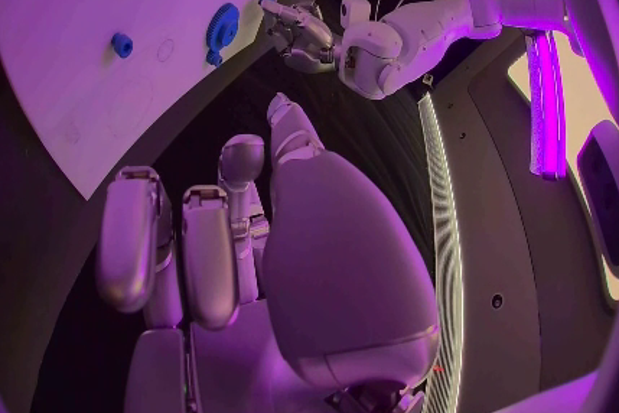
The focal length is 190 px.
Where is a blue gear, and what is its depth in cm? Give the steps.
Pixel: (222, 28)
Opposite edges: (206, 56), (235, 8)
Span in the image = √((235 - 206)² + (56 - 8)²) = 56 px
True span ≈ 7.1 cm
Distance from the camera = focal length · true span / span in the image = 190 · 7.1 / 56 = 24.1 cm
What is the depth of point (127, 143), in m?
0.187
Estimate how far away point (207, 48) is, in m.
0.243
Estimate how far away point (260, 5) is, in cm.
27.1
